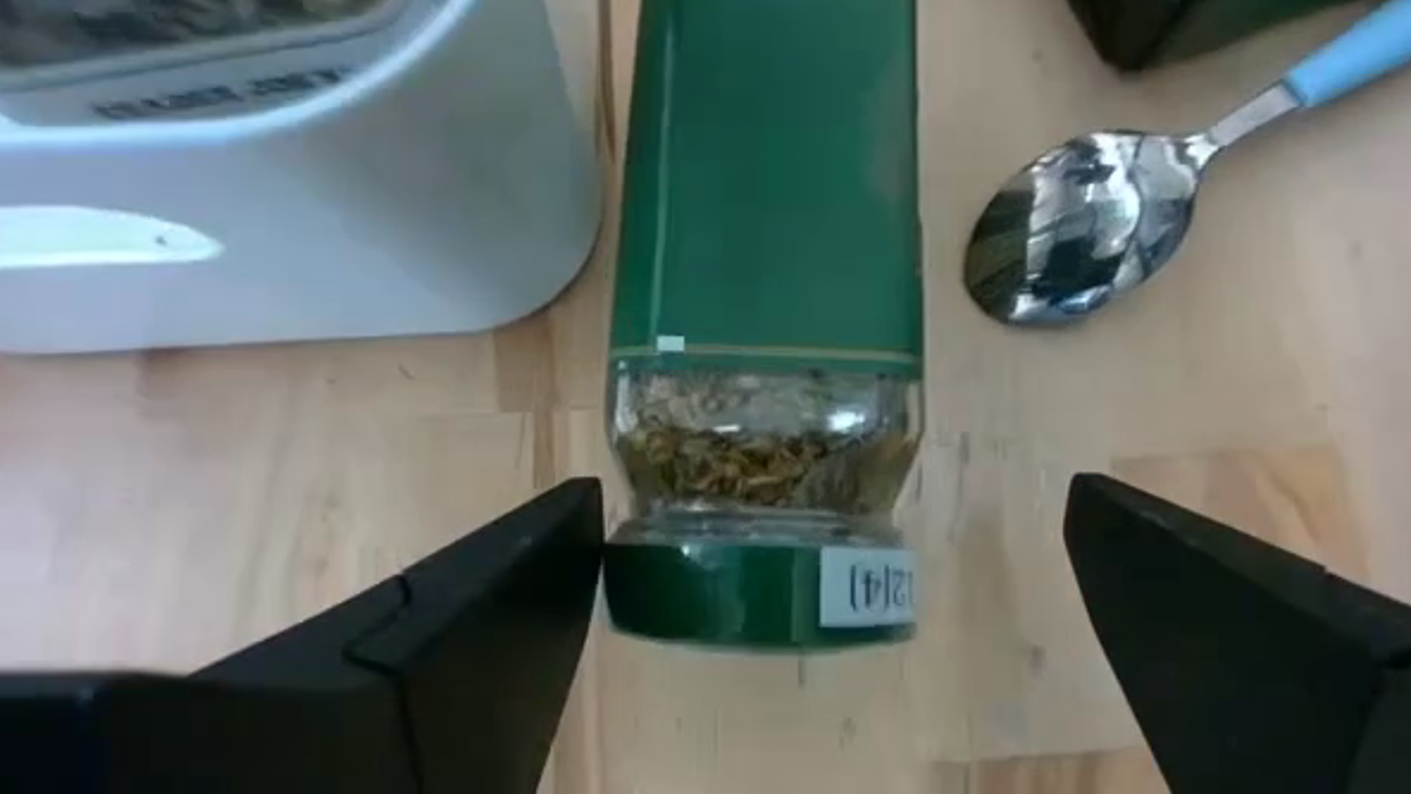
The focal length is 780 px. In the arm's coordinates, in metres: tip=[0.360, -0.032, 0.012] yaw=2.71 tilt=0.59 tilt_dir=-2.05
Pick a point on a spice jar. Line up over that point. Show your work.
Spice jar: pixel (768, 330)
Going straight down, the gripper lands at: (838, 506)
Gap right in the picture ≈ -0.010 m
Gap up in the picture ≈ 0.022 m
Picture right, in the arm's axes = (cos(yaw), sin(yaw)) = (cos(2.71), sin(2.71)) = (-0.908, 0.418)
Picture up, in the arm's axes = (-sin(yaw), cos(yaw)) = (-0.418, -0.908)
Move = gap right * picture right + gap up * picture up = -0.010 * (-0.908, 0.418) + 0.022 * (-0.418, -0.908) = (0.000, -0.024) m
Goal = tip + move = (0.360, -0.032) + (0.000, -0.024) = (0.360, -0.056) m
Length of the move = sqrt(0.000^2 + (-0.024)^2) = 0.024 m
Lined up to begin with (within 0.02 m)? 0.024 >= 0.02, so no
